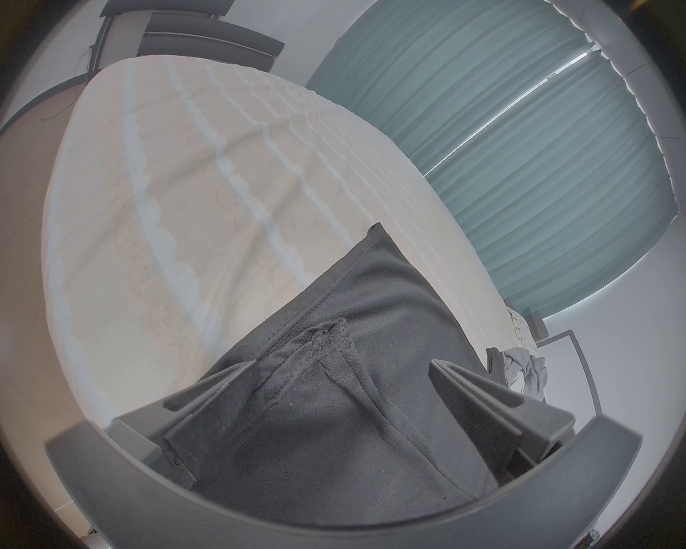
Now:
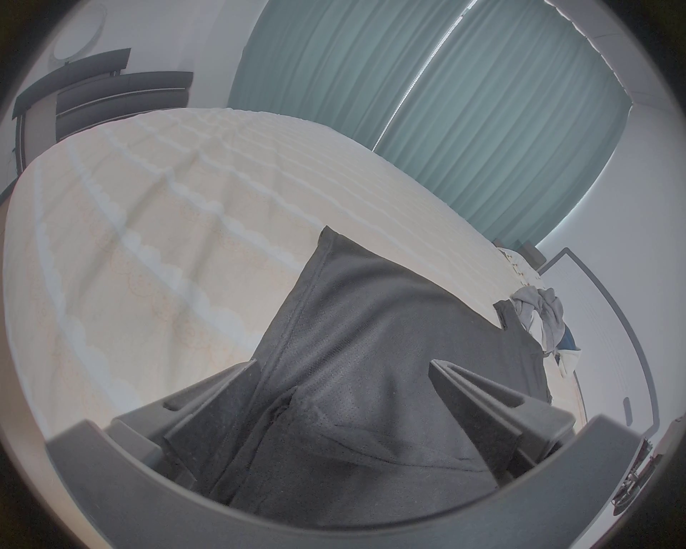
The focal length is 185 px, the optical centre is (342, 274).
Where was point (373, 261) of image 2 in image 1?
[405, 264]
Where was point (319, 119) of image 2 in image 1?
[384, 129]
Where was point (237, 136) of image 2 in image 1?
[319, 120]
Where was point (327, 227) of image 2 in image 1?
[379, 223]
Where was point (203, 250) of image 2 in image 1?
[284, 199]
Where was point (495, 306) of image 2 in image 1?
[488, 350]
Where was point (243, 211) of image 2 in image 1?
[318, 184]
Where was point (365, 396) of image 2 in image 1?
[375, 358]
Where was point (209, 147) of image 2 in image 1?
[296, 120]
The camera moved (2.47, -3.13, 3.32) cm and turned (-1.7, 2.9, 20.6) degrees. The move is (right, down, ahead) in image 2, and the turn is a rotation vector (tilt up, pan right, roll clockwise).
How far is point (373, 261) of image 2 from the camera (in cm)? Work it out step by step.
Match in image 1: (405, 264)
Lens distortion: small
Corrected for the turn = (405, 264) rotated by (1.7, -2.9, -20.6) degrees = (387, 239)
Shift in y = 239 - 261 = -22 px
Pixels from centre = 239 - 274 = -35 px
Depth = (focal length × move down - pixels from centre × move ahead) / shift = (185 × (-3.13) - (-35) × 3.32) / (-22) = (-579.05 - (-116.2)) / (-22) = -462.85 / (-22) = 21.0 cm
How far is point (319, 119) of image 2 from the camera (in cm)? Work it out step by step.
Match in image 1: (384, 129)
Lens distortion: too large to triangulate
Depth ≈ 128.1 cm
